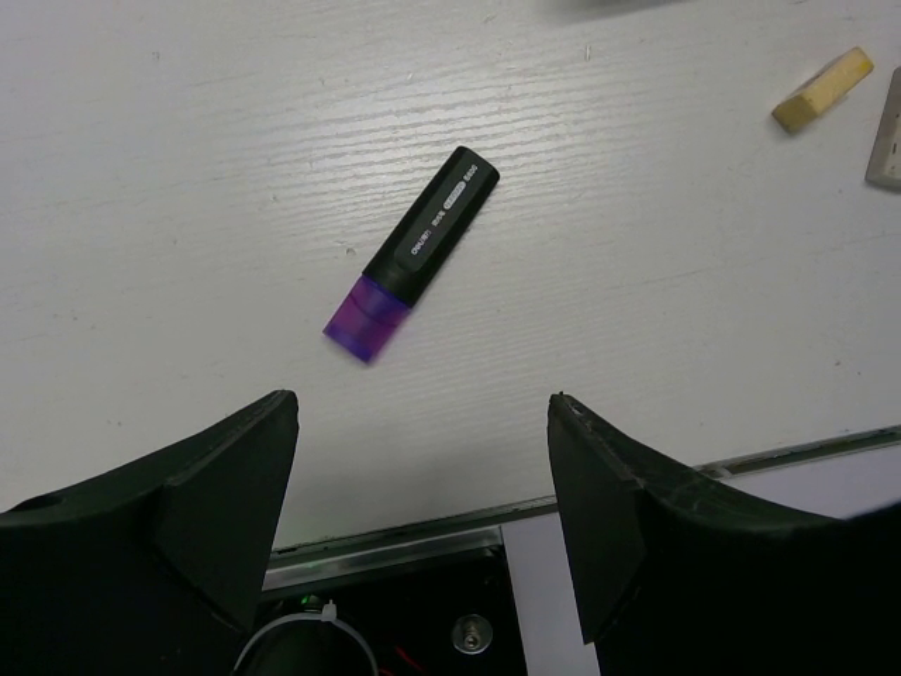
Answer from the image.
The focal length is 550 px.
### How long is the purple-capped black marker at x=414, y=252 from one end to the other in cm? Tell me briefly.
Roughly 10.3 centimetres.

### What does the purple-capped black marker at x=414, y=252 measure across in cm? Tell me briefly.
About 2.5 centimetres.

### the depth at the purple-capped black marker at x=414, y=252 in cm? Tell me briefly.
Roughly 24.3 centimetres from the viewpoint.

